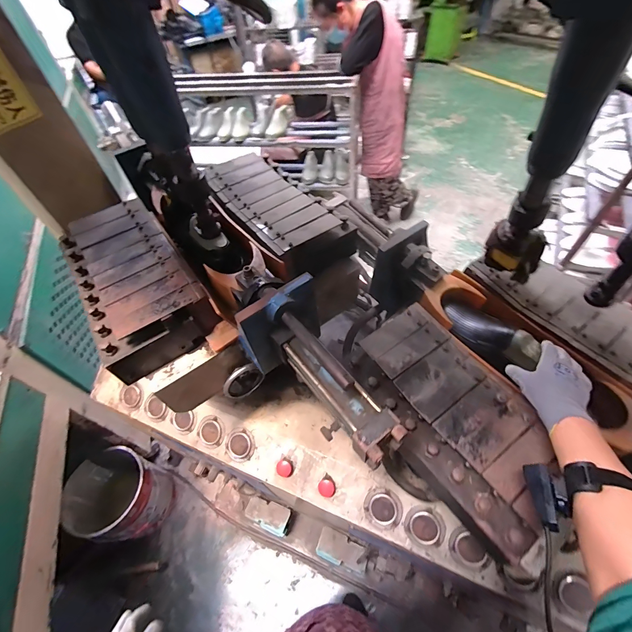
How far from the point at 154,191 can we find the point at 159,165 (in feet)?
0.388

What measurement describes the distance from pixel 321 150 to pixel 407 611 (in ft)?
7.954

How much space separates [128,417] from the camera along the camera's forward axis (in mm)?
1024

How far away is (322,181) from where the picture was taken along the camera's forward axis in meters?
2.017

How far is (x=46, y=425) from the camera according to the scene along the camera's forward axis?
0.940m

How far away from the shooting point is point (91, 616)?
48.56 inches

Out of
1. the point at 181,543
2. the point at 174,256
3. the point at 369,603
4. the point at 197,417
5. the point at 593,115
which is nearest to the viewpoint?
the point at 593,115

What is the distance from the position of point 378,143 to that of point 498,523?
2070 mm

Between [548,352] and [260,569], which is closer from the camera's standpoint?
[548,352]

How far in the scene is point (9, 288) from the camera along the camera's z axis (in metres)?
1.364

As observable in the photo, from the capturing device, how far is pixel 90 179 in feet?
2.670

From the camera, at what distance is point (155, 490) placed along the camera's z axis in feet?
4.469

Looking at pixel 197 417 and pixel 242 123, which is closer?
pixel 197 417

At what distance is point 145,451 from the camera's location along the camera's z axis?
4.839 feet

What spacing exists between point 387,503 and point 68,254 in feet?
3.098

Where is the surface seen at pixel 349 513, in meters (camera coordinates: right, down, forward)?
(0.084, 0.495, 0.788)

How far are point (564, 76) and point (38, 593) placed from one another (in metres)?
1.356

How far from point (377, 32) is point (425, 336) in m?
1.771

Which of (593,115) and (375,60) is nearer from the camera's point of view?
(593,115)

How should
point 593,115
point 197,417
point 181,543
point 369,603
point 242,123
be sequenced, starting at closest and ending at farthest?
point 593,115
point 197,417
point 369,603
point 181,543
point 242,123

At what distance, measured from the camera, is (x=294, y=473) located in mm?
834

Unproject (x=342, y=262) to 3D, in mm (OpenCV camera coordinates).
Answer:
(67, -134, 794)

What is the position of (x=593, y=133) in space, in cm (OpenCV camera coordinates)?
(143.2, -94.2, 162.4)
